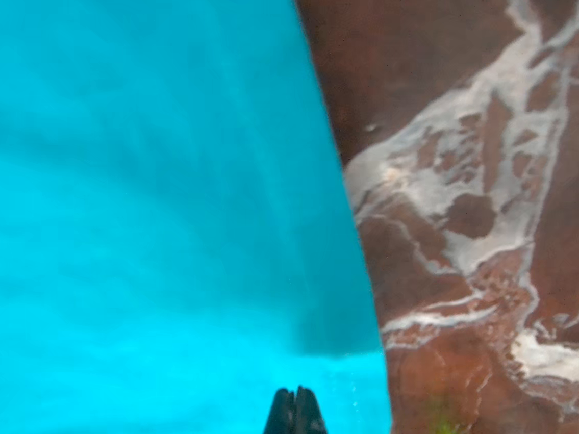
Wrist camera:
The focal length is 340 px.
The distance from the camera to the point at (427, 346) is 4 in.
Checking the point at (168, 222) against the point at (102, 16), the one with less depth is the point at (102, 16).
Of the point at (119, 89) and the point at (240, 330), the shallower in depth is the point at (119, 89).
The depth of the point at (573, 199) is 3 in.
